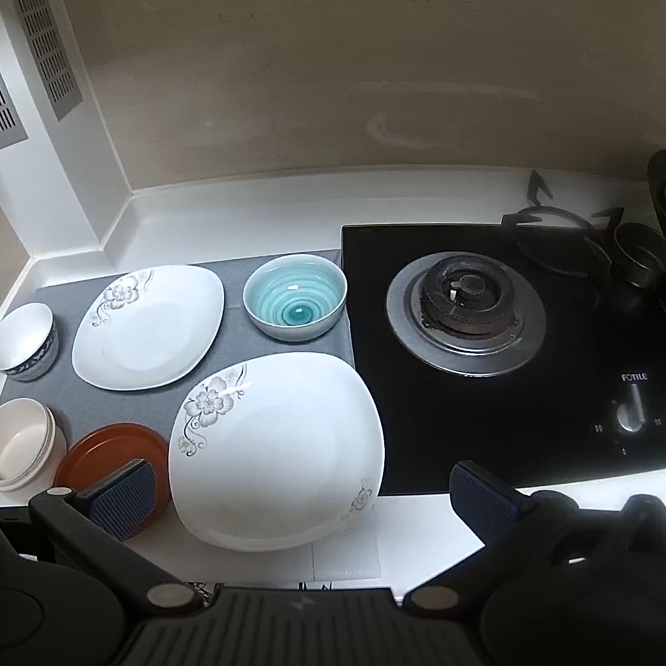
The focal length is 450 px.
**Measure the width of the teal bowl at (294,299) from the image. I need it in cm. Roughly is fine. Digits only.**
12

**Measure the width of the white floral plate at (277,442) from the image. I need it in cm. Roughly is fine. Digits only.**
21

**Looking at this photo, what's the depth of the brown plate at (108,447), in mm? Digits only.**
459

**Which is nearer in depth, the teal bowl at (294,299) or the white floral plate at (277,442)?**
white floral plate

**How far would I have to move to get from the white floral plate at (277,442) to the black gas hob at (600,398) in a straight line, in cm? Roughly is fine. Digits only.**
37

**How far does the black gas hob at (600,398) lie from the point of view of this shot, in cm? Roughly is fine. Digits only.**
44

